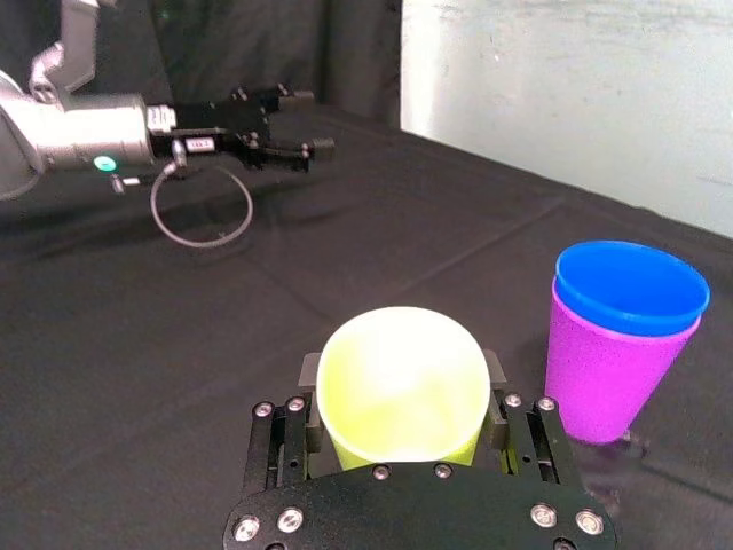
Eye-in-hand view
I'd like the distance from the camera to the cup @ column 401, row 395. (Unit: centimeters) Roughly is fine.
19 cm.
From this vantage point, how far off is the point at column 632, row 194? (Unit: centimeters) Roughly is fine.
72 cm.
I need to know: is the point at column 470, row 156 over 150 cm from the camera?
No.
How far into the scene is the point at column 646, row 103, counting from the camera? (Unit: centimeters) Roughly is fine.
66 cm.
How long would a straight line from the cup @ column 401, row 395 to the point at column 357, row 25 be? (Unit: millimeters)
844 mm.
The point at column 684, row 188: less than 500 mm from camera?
No.
